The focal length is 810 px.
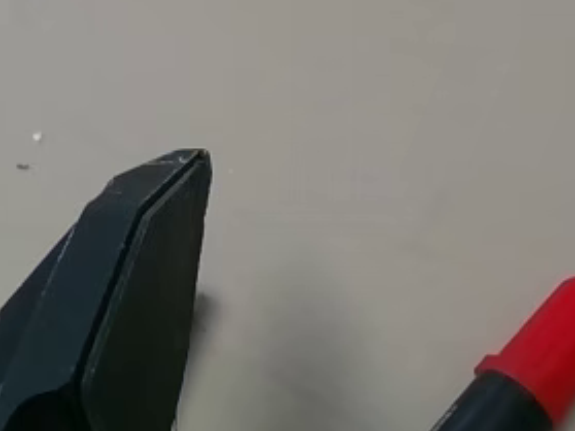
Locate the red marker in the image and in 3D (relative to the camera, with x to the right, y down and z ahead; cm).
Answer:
(555,349), at (5.2, 2.6, 15.7)

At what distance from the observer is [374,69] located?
0.638 feet

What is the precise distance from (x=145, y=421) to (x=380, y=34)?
0.424 ft

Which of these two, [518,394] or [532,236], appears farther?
[532,236]

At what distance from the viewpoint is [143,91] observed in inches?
7.48

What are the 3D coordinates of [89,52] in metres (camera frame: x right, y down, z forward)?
(-0.046, -0.039, 0.193)

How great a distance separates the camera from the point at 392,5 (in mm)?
202

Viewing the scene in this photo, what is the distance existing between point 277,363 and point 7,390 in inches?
3.62

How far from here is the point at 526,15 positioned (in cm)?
20.3

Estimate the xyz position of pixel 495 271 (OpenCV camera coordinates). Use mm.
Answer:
(45, 12, 175)

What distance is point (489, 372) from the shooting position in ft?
0.515

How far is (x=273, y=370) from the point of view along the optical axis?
16.6cm

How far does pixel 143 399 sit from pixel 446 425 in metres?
0.075

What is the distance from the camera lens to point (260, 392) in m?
0.164

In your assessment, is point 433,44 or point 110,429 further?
point 433,44

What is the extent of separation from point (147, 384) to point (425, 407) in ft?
0.269

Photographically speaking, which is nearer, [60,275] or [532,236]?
[60,275]

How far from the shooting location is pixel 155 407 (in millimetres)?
100
